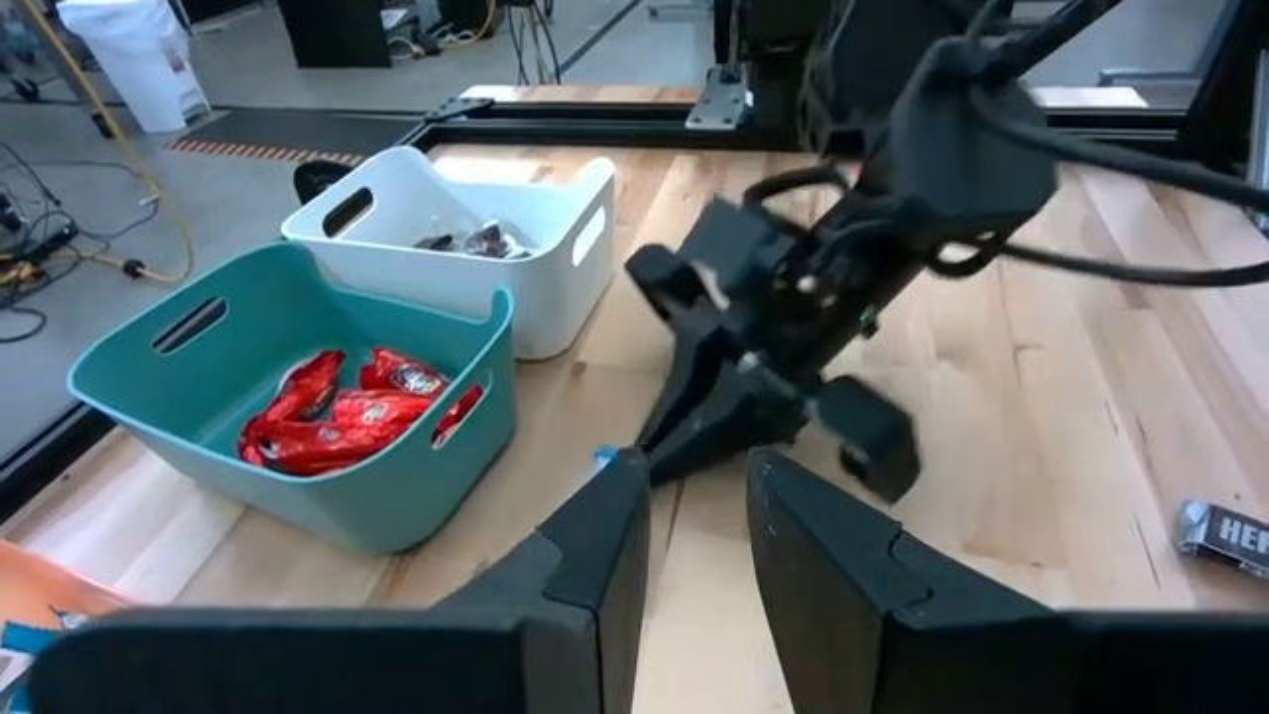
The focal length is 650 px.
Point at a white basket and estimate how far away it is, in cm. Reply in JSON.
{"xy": [393, 205], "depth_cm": 49.3}
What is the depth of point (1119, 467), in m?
0.316
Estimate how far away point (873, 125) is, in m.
0.298
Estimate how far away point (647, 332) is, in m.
0.427
